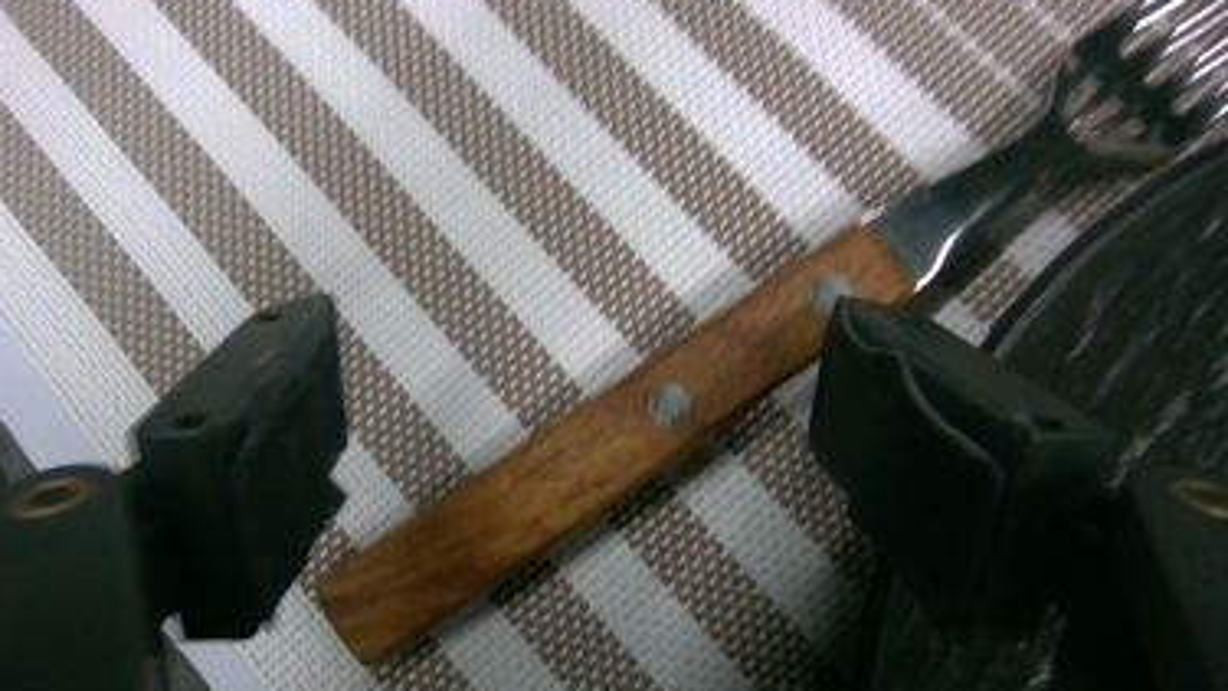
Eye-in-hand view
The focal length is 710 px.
Operator: Bucketing x into two bins where bin 0 is the left half, which does the part of the dark speckled round plate at [1108, 332] fall in, column 1 or column 0?
Robot: column 1
Operator: Hooking the dark speckled round plate at [1108, 332] and towing it leftward across the picture would take it which way, away from the centre or toward the centre?
Robot: toward the centre
